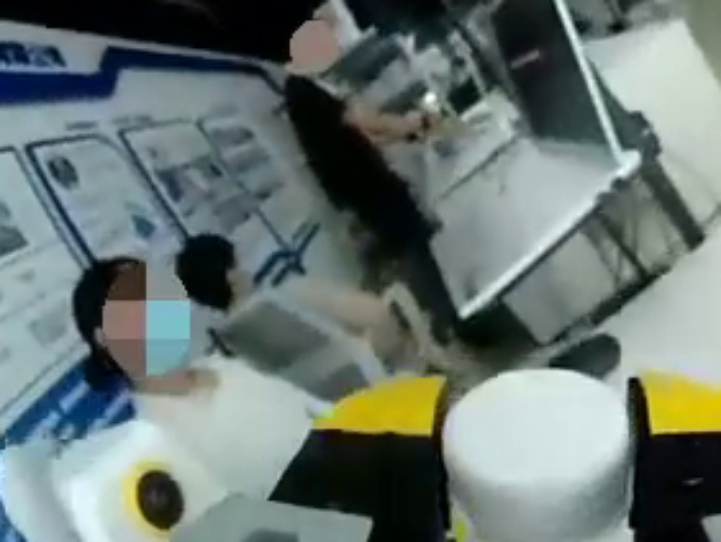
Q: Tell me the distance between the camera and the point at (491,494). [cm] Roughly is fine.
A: approx. 9 cm
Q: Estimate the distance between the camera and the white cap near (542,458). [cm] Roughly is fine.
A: approx. 9 cm
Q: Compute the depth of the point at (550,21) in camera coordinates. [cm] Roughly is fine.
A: approx. 53 cm
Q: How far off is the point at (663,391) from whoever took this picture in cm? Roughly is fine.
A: approx. 9 cm
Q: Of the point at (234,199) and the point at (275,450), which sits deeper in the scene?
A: the point at (234,199)
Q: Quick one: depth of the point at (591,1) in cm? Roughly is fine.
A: approx. 431 cm
